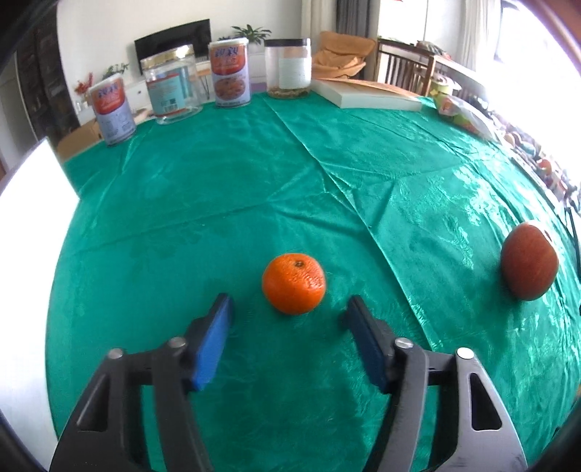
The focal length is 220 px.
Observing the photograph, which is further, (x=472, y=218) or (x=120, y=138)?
(x=120, y=138)

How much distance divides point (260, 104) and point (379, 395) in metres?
0.402

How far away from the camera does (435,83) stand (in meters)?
1.207

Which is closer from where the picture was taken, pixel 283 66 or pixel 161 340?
pixel 161 340

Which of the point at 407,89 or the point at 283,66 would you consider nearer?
the point at 283,66

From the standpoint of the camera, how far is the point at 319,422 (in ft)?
0.278

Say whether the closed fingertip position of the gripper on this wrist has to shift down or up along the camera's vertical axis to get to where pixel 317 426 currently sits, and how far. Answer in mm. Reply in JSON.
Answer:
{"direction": "down", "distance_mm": 58}

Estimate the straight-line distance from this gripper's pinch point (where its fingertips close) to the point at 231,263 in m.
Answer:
0.043

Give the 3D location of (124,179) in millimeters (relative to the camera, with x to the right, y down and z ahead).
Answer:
(-193, -72, 205)

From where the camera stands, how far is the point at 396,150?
23.6cm

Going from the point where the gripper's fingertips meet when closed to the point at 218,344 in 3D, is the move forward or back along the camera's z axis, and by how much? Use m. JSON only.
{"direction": "back", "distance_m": 0.043}

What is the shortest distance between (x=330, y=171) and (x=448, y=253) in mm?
129

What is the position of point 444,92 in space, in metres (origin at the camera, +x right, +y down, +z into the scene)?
(1.343, -1.268, 1.252)

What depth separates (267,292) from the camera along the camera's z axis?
113mm

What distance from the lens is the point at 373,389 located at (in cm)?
9.4

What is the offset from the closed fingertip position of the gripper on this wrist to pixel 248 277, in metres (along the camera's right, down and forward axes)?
(-0.024, -0.012, 0.006)

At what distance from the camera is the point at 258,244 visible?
0.151 metres

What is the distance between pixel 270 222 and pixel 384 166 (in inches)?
5.52

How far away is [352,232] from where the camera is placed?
0.517 ft

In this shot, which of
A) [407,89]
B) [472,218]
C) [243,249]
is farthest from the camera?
[407,89]

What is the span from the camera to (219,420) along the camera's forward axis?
0.084 meters

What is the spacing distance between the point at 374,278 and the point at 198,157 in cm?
21.2

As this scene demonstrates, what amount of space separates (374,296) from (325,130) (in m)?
0.219

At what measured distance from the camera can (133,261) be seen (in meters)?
0.141

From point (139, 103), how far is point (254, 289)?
109.35 inches

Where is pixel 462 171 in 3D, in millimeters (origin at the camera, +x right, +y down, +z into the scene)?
(232, -92, 222)

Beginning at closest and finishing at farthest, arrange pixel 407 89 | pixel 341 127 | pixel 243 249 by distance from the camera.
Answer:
pixel 243 249
pixel 341 127
pixel 407 89
